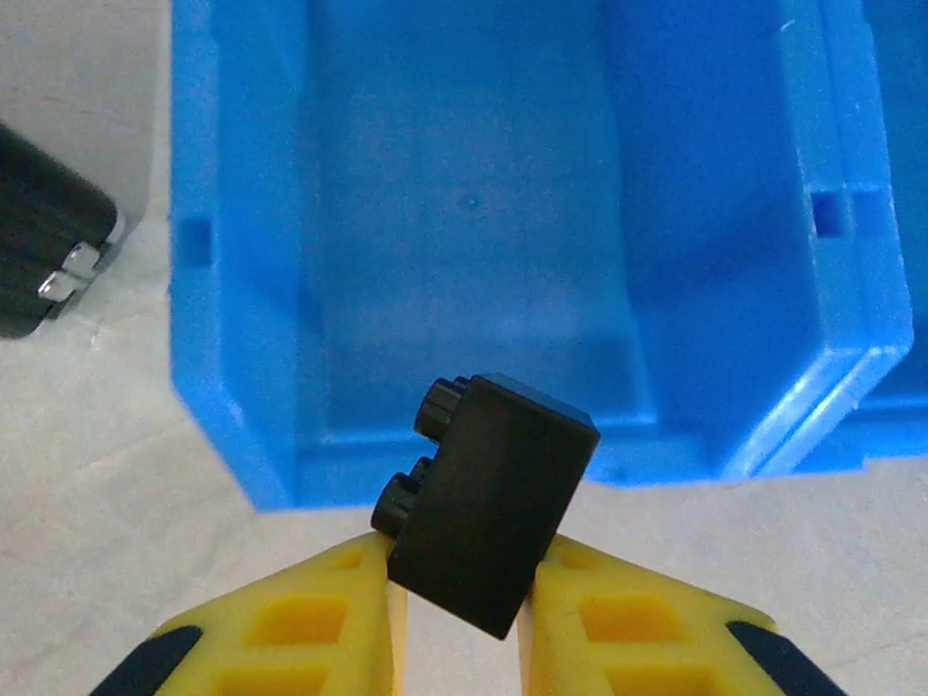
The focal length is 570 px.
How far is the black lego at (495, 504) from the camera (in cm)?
8.4
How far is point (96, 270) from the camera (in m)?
0.229
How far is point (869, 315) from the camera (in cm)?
12.6
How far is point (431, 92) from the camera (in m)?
0.243
